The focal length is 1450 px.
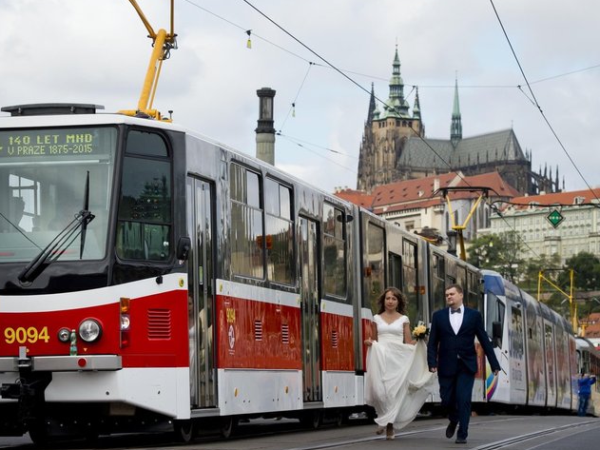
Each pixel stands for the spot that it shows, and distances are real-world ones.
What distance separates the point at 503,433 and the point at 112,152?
6.85m

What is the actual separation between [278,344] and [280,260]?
3.59ft

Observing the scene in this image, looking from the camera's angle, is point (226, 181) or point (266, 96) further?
point (266, 96)

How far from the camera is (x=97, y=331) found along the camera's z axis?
44.7 ft

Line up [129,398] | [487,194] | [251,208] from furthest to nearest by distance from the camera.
1. [487,194]
2. [251,208]
3. [129,398]

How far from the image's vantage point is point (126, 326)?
542 inches

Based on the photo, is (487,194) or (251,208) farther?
(487,194)

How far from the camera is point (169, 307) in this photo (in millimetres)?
14128

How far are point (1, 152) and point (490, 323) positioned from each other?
2091cm

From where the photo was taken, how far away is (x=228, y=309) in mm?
15575

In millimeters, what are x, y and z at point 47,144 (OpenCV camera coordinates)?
(-2489, -795, 14156)

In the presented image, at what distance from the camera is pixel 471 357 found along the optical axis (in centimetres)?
1514

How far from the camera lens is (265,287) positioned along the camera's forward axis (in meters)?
17.0

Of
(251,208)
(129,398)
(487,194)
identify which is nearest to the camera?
(129,398)

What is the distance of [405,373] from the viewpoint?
16121 millimetres

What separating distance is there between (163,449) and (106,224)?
7.27 ft

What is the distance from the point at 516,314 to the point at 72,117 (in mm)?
24583

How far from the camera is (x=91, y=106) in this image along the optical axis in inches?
580

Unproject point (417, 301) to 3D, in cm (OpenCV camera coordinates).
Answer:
(217, 140, 2670)

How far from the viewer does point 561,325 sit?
4925cm

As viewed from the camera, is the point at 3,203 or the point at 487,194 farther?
the point at 487,194

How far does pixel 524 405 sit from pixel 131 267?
89.4 feet

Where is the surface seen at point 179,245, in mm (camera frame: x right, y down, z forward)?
(-1190, 206, 14228)
